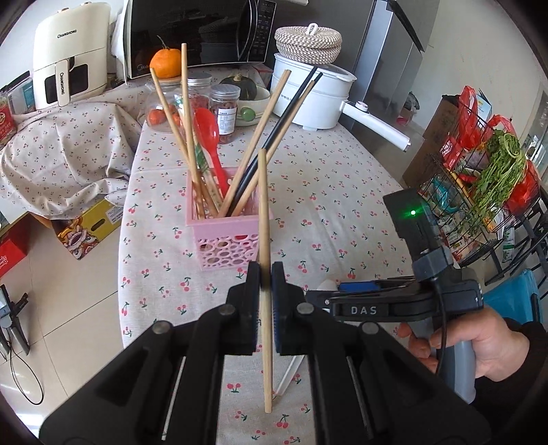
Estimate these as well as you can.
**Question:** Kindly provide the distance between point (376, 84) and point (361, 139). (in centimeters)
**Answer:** The direct distance between point (376, 84) and point (361, 139) works out to 30.5 cm.

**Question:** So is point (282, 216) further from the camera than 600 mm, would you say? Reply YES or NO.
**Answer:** NO

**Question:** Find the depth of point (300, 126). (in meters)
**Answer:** In this image, the depth of point (300, 126) is roughly 0.541 m.

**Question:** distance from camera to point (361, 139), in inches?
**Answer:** From the viewpoint of this photo, point (361, 139) is 33.0 in away.

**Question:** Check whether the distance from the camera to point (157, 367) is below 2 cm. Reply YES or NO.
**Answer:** NO

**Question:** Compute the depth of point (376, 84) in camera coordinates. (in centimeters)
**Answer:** The z-distance from the camera to point (376, 84) is 56.3 cm.

